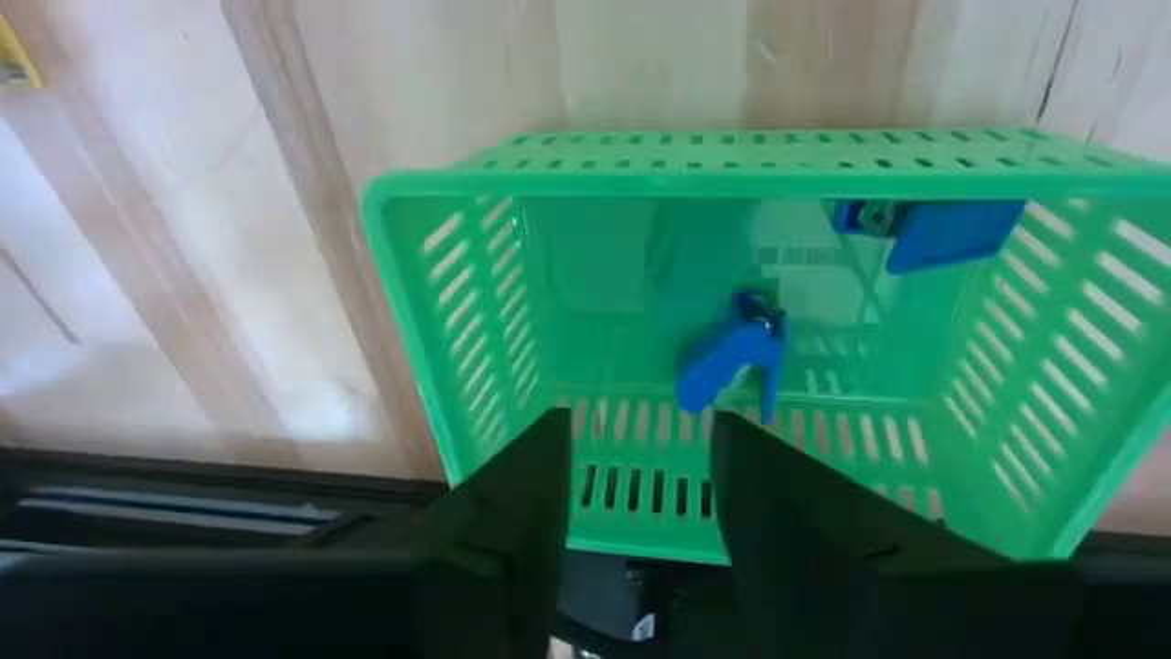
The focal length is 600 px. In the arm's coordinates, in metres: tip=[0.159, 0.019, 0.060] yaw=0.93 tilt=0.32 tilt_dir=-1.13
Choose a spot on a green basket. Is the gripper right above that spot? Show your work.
Green basket: at (440, 291)
Going straight down, the gripper lands at: (664, 247)
Error right in the picture: about -0.048 m
Error up in the picture: about 0.008 m (as if seen from straight overhead; perspective puts the point's pixel below the landing spot)
Picture right, in the arm's axes = (cos(yaw), sin(yaw)) = (cos(0.93), sin(0.93)) = (0.598, 0.802)
Picture up, in the arm's axes = (-sin(yaw), cos(yaw)) = (-0.802, 0.598)
Move = error right * picture right + error up * picture up = -0.048 * (0.598, 0.802) + 0.008 * (-0.802, 0.598) = (-0.035, -0.034) m
Target = tip + move = (0.159, 0.019) + (-0.035, -0.034) = (0.124, -0.015) m
Distance to move = sqrt((-0.035)^2 + (-0.034)^2) = 0.049 m
Lined up (within 0.02 m)? 0.049 >= 0.02, so no
